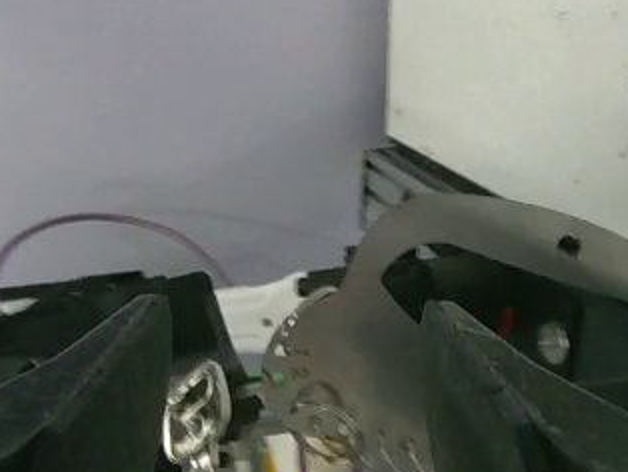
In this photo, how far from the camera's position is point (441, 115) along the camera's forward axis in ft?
2.242

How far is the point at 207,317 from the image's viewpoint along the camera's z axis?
0.277 m

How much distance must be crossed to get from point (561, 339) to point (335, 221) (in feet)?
1.246

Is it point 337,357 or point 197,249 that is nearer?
point 337,357

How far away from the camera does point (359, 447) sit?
0.739ft

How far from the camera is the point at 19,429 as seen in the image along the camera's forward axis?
3.25 inches

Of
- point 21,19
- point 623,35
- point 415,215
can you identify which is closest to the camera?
point 415,215

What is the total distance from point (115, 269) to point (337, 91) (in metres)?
0.294

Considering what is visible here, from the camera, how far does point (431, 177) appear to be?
709 millimetres

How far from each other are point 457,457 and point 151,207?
710 mm

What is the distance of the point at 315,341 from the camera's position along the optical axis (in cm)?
22.3

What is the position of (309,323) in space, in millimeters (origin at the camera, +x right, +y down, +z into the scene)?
(-1, 24, 224)

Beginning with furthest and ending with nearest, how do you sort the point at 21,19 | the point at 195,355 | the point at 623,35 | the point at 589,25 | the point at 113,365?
the point at 21,19 → the point at 589,25 → the point at 623,35 → the point at 195,355 → the point at 113,365

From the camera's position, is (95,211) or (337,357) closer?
(337,357)

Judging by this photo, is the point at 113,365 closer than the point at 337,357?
Yes

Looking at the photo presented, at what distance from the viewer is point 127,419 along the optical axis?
0.113 m

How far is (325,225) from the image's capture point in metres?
0.866

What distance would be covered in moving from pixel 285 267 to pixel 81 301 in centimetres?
58.1

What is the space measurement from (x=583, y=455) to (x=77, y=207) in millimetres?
748

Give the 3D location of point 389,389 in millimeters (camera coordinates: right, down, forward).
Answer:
(21, 43, 223)

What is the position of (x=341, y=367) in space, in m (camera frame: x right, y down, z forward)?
(0.008, 0.036, 0.222)

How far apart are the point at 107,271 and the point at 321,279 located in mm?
334

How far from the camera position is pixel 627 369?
0.475 meters
